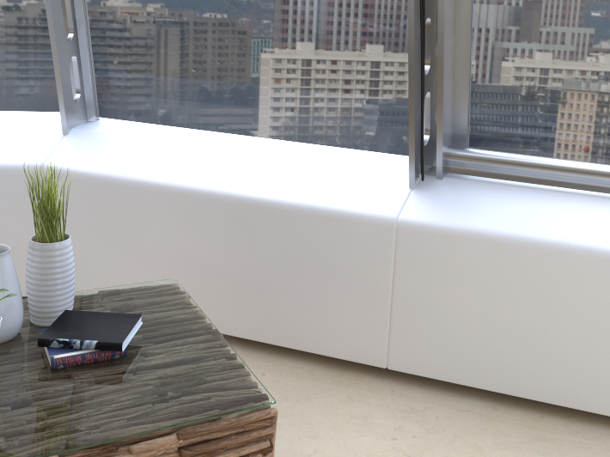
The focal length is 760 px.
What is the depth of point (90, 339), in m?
2.03
